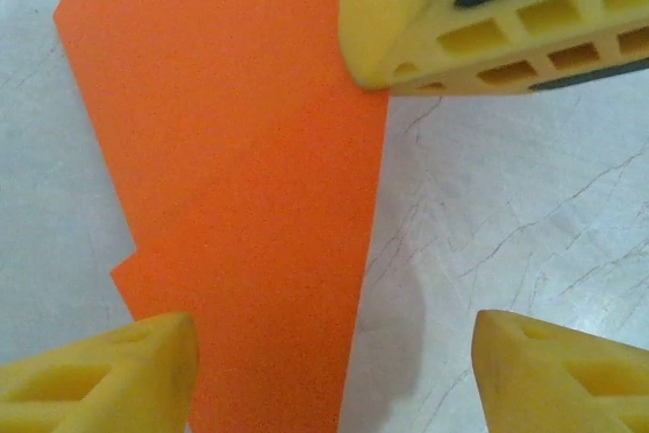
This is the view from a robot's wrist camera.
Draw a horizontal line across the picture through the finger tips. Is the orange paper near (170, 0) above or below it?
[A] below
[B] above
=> [B]
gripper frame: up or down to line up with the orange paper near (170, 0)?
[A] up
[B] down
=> [A]
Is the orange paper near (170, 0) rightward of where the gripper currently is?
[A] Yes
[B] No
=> [B]
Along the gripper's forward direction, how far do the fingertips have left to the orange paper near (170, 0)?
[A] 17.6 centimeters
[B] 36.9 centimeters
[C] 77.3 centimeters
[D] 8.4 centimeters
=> [D]
